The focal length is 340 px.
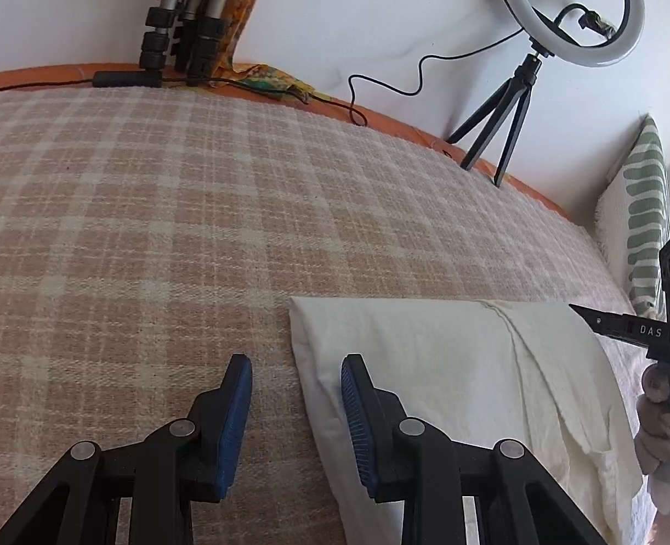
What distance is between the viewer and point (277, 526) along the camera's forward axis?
0.297 feet

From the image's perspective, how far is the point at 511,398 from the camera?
0.481 feet

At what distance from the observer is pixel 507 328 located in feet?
0.576

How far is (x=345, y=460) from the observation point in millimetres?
107

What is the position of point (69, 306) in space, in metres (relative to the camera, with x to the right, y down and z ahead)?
(-0.107, 0.014, 0.105)

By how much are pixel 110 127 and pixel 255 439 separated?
0.724 feet

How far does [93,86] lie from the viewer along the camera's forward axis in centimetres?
20.8

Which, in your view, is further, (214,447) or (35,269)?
(35,269)

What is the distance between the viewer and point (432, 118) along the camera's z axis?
44.9 centimetres

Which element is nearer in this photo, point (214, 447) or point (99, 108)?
point (214, 447)

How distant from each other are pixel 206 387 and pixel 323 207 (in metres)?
0.137

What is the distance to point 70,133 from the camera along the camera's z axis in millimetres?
163

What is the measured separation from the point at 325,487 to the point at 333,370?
4.7 cm

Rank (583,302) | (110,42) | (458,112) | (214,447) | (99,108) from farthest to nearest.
(458,112) → (583,302) → (110,42) → (99,108) → (214,447)

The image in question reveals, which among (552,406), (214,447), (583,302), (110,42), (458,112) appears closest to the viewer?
(214,447)

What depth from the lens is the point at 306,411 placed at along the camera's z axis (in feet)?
0.406

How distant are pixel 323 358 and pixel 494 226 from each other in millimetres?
281

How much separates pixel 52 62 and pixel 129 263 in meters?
0.321

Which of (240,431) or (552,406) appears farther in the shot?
(552,406)

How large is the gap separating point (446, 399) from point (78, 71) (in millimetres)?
405

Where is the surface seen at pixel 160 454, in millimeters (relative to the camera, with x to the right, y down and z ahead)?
(-39, 42, 62)

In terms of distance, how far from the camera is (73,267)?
0.115 m

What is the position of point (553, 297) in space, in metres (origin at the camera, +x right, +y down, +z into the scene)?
(0.235, 0.025, 0.305)
